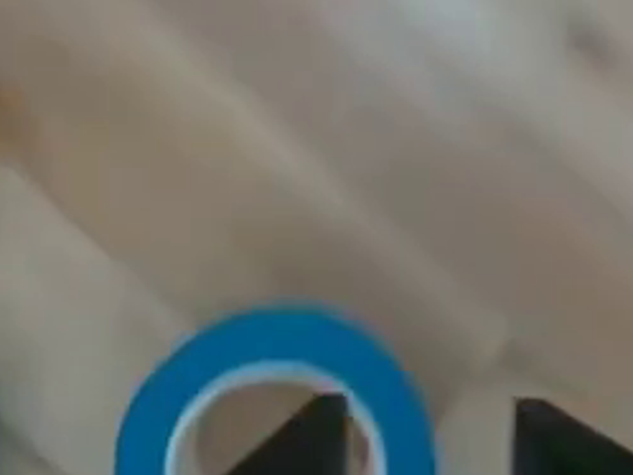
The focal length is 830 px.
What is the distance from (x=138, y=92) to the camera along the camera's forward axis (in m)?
0.184

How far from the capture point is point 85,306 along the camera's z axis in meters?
0.184

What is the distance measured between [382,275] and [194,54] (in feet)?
0.206

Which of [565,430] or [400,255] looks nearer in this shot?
[565,430]

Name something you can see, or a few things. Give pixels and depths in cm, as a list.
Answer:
- blue tape roll (392, 417): 15.6 cm

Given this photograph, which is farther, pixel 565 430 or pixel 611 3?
pixel 611 3

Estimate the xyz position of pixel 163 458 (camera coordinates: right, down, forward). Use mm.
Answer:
(-29, 43, 160)

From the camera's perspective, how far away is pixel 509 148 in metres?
0.181

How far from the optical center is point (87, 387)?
18.4cm

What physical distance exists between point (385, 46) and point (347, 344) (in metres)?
0.067

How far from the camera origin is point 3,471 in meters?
0.185

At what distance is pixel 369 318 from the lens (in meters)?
0.182

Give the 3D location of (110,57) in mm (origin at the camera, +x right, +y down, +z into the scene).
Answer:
(-44, -39, 184)

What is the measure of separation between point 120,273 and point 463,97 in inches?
3.31

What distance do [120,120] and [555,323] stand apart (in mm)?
105

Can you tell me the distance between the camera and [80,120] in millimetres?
185

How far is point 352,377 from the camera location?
0.513ft

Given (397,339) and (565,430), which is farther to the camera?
(397,339)
